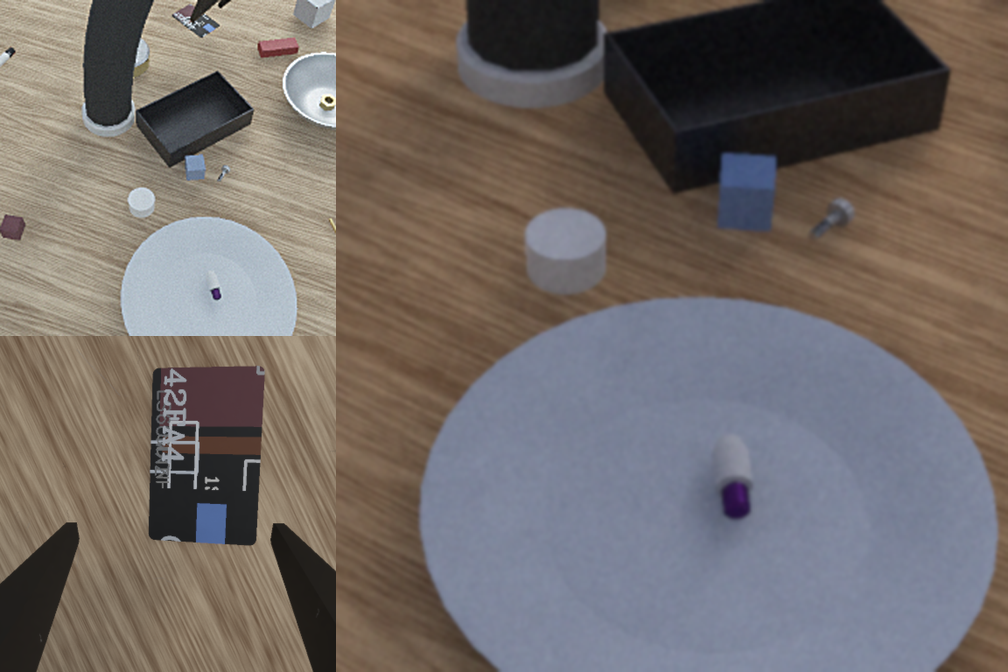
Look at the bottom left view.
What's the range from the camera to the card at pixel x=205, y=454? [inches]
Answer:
7
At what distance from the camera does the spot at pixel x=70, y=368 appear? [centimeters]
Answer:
18
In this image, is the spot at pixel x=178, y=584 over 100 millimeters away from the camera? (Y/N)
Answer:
Y.
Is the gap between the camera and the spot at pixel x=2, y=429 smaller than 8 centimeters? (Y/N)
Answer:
N.
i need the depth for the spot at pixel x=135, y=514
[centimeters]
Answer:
18
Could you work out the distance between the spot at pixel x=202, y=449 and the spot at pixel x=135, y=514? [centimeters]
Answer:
5
